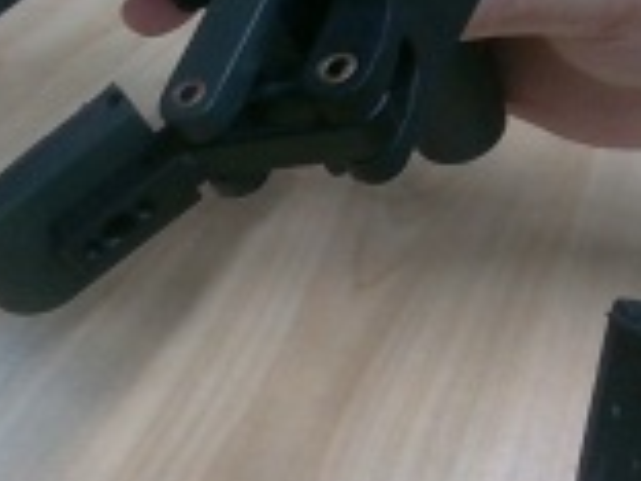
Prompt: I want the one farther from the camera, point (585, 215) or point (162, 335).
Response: point (585, 215)

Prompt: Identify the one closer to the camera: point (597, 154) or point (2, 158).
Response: point (2, 158)

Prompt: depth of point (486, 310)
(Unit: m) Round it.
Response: 0.26

